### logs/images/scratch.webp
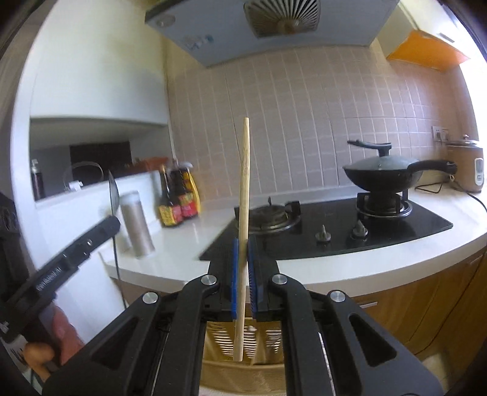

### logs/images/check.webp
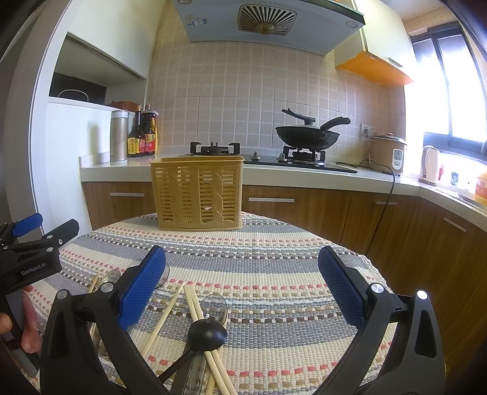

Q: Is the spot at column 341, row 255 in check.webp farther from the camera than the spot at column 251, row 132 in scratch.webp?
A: no
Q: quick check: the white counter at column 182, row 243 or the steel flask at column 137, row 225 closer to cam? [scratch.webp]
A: the steel flask
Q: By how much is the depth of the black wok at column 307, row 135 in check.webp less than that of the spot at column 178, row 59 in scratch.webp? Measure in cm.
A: 10.8 cm
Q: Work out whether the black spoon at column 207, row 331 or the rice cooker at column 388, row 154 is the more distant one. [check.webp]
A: the rice cooker
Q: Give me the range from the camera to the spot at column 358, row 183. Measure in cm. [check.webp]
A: about 56.1 cm
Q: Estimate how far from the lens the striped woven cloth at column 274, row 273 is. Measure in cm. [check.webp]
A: about 26.2 cm
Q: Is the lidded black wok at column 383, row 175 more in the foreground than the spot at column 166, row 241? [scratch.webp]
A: yes
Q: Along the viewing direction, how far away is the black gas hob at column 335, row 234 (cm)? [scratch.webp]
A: about 44.2 cm
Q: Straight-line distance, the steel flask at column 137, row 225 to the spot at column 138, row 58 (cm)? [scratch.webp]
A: about 83.3 cm
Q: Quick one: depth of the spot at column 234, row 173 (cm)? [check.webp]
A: about 35.2 cm
